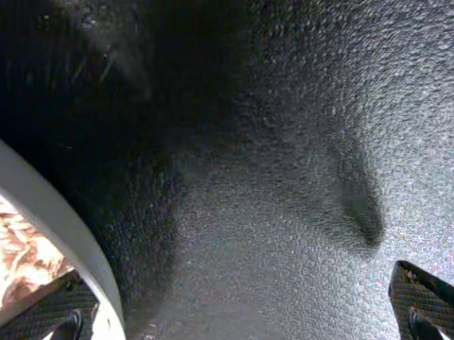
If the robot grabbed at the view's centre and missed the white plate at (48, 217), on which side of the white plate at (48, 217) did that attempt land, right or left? right
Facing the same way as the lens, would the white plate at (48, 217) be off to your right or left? left
